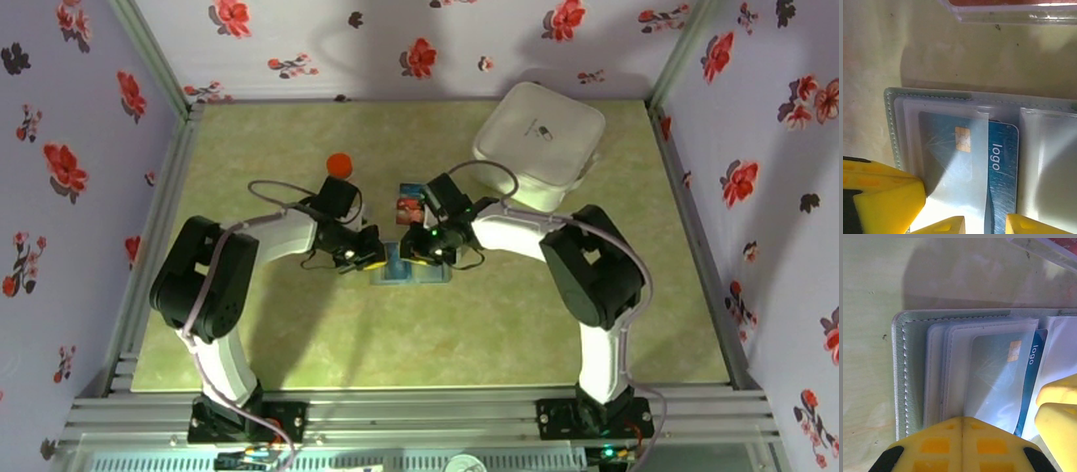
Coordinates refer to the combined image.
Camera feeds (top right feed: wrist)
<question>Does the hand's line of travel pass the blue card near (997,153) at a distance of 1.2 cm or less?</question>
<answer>no</answer>
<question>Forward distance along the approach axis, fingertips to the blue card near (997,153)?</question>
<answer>around 0.5 in</answer>
